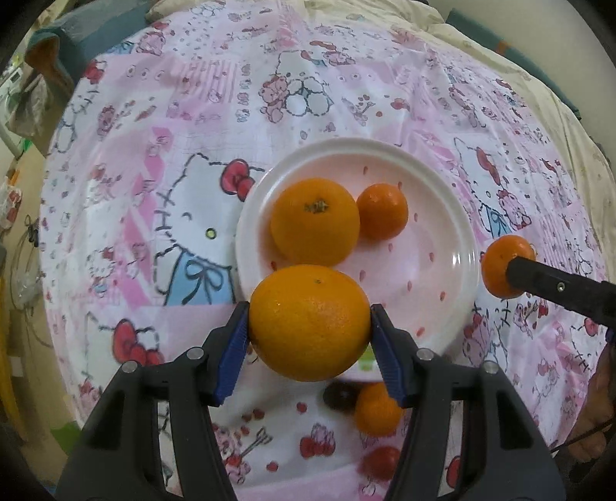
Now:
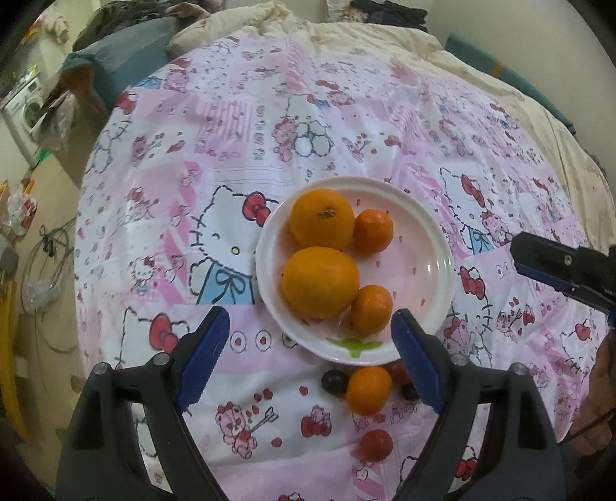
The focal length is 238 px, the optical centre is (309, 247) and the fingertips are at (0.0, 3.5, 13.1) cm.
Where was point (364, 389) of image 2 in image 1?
[375, 403]
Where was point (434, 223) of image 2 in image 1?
[455, 199]
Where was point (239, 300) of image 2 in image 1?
[216, 298]
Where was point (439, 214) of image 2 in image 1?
[457, 189]
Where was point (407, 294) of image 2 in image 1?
[424, 285]
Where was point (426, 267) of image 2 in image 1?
[446, 253]
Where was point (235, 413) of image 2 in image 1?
[221, 435]
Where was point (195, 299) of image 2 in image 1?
[162, 299]
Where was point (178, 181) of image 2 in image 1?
[144, 151]
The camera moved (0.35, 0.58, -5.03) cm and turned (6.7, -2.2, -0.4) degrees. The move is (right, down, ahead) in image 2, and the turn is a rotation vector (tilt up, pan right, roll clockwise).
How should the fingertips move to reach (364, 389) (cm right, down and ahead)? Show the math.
Same point in image 1: (375, 403)
Lens distortion: too large to triangulate
Depth ≈ 15.4 cm
Right of the camera ≈ 4.2 cm
Down from the camera ≈ 10.8 cm
Offset = (right, down, depth) − fingertips = (4.2, 10.8, 15.4) − (0.0, 3.5, 13.1) = (4.2, 7.3, 2.3) cm
Between the fingers? no
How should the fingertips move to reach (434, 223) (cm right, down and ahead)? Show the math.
Same point in image 1: (455, 199)
Lens distortion: too large to triangulate
Depth ≈ 23.8 cm
Right of the camera ≈ 14.0 cm
Down from the camera ≈ -2.7 cm
Offset = (right, down, depth) − fingertips = (14.0, -2.7, 23.8) − (0.0, 3.5, 13.1) = (14.0, -6.2, 10.7) cm
Between the fingers? no
